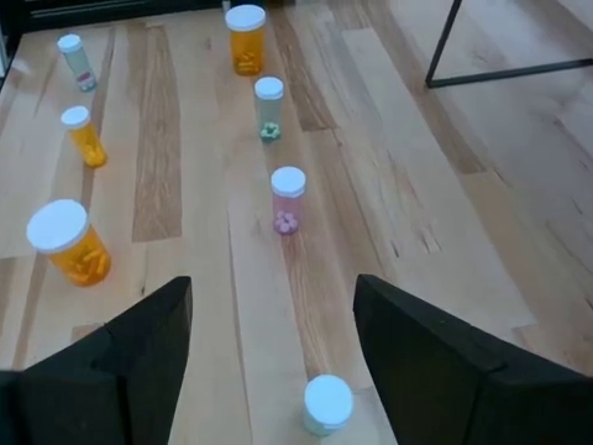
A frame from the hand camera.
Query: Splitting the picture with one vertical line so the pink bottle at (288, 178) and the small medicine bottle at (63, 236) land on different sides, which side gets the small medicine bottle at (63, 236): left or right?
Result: left
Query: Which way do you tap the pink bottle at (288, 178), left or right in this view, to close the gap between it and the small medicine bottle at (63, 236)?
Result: left
